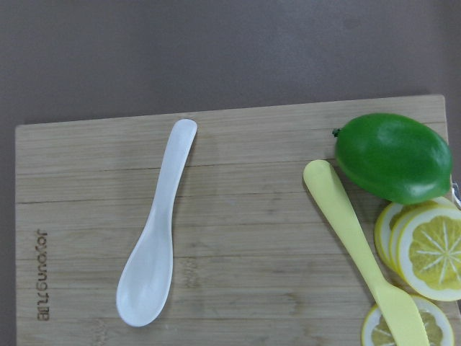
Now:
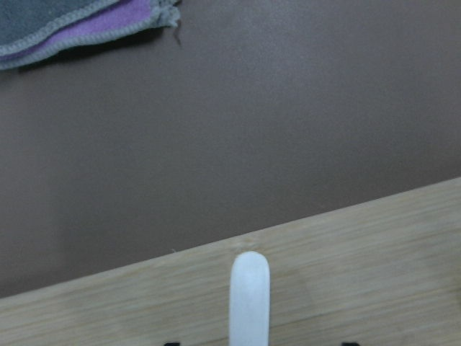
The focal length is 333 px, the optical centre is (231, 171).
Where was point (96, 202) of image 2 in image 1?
[103, 79]
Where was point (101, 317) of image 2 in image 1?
[92, 142]
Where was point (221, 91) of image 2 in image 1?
[196, 23]
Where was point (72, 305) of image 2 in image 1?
[76, 132]
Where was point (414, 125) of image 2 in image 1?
[309, 68]
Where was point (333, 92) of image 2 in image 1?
[265, 38]
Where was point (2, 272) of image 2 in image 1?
[35, 111]
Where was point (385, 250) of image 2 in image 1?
[267, 134]
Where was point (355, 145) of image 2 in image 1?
[270, 73]
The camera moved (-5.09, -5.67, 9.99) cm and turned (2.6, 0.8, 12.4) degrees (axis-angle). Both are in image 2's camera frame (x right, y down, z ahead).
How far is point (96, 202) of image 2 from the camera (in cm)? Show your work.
Match in image 1: (103, 79)
Lens distortion: small
Without the rotation = (103, 79) rotated by (-2.6, -0.8, -12.4) degrees = (84, 124)
Parallax in y = 124 - 202 = -78 px
Pixels from centre = 124 - 171 = -47 px
Depth = (focal length · move down - pixels from centre · move ahead) / parallax = (333 · (-5.67) - (-47) · 9.99) / (-78) = (-1888.11 - (-469.53)) / (-78) = -1418.58 / (-78) = 18.2 cm
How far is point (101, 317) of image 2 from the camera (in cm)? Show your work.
Match in image 1: (92, 142)
Lens distortion: small
Without the rotation = (92, 142) rotated by (-2.6, -0.8, -12.4) degrees = (85, 188)
Parallax in y = 188 - 317 = -129 px
Pixels from centre = 188 - 171 = 17 px
Depth = (focal length · move down - pixels from centre · move ahead) / parallax = (333 · (-5.67) - 17 · 9.99) / (-129) = (-1888.11 - 169.83) / (-129) = -2057.94 / (-129) = 16.0 cm
